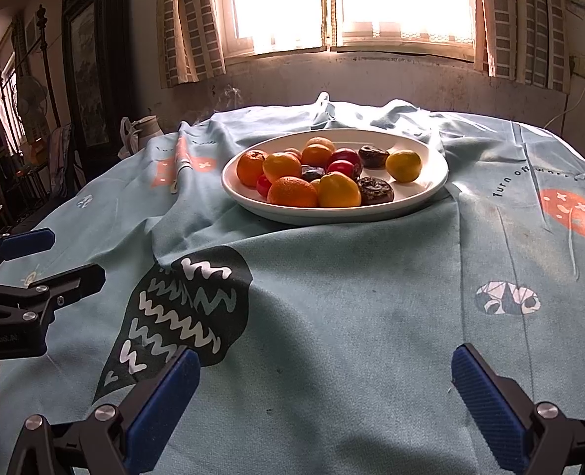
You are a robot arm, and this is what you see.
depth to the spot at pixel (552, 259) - 18.3 centimeters
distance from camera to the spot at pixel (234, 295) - 18.5 centimeters
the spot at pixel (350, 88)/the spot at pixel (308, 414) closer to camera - the spot at pixel (308, 414)
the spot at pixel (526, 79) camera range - 61.6 centimeters
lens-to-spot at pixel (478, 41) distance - 67.9 centimeters
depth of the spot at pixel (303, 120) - 60.6 centimeters
